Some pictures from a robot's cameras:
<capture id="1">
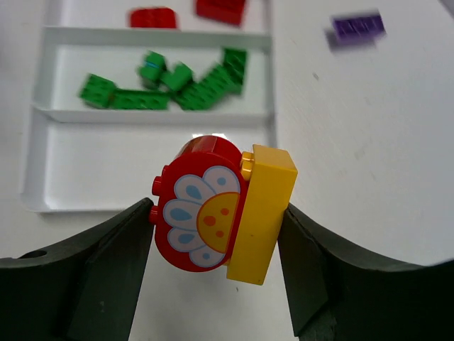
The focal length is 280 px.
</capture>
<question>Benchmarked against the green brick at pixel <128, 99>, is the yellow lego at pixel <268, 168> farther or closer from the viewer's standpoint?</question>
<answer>closer</answer>
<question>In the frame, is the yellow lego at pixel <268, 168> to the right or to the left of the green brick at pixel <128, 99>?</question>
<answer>right</answer>
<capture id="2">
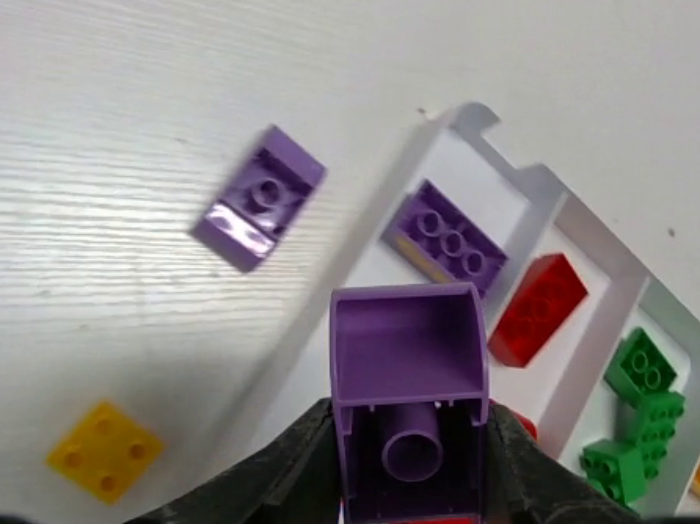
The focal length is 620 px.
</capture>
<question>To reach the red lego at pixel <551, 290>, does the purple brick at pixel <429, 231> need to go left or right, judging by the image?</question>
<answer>right</answer>
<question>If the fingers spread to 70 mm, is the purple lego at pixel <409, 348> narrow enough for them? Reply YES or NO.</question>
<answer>YES</answer>
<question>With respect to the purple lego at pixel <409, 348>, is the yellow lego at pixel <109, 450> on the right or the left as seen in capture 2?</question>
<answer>left</answer>
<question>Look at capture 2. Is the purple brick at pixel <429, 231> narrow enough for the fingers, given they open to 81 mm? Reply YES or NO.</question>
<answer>YES</answer>
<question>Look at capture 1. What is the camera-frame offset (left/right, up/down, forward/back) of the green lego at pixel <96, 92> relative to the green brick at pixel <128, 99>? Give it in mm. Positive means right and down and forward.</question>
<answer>(-33, -6, -10)</answer>
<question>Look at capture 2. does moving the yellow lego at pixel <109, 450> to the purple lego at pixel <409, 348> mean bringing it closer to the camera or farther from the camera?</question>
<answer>closer</answer>
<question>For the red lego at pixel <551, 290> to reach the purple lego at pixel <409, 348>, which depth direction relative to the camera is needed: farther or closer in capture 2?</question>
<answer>closer</answer>
